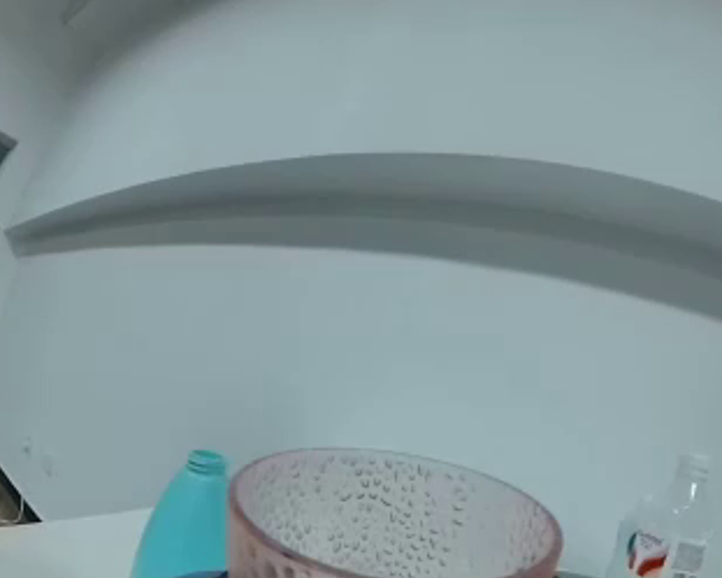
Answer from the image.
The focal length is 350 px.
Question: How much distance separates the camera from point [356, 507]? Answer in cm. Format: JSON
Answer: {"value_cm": 8.6}

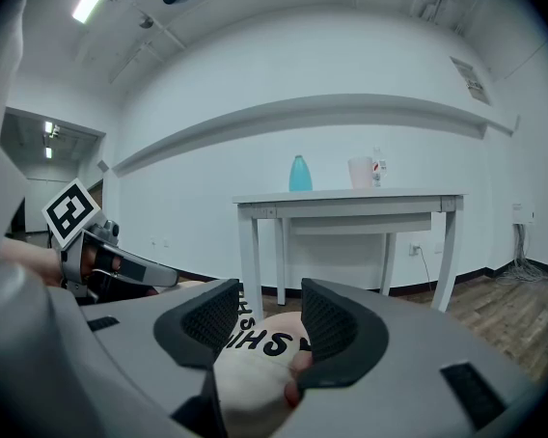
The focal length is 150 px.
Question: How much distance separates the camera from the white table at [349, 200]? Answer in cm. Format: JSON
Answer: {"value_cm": 39.2}

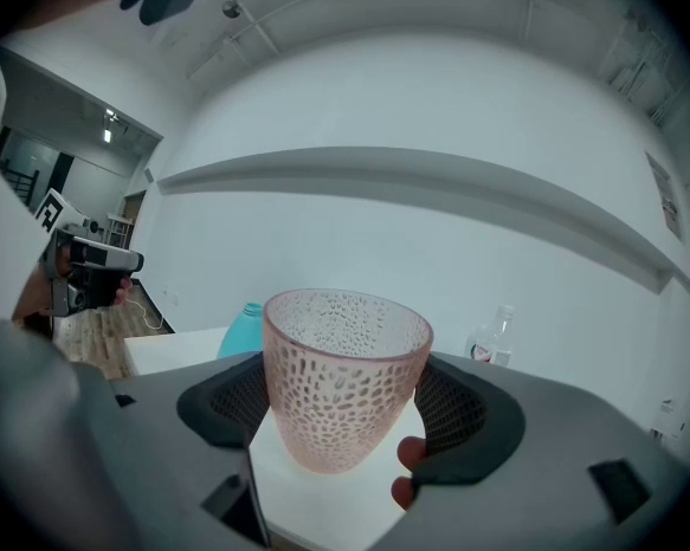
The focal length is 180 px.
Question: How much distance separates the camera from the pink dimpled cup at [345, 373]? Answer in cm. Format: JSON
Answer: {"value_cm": 5.3}

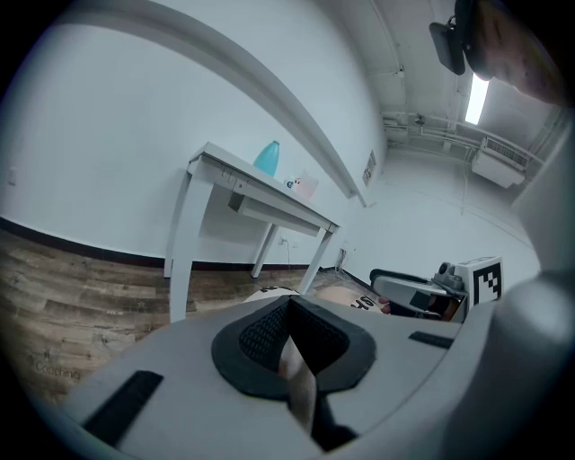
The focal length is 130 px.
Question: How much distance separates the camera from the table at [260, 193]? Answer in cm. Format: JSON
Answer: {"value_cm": 39.1}

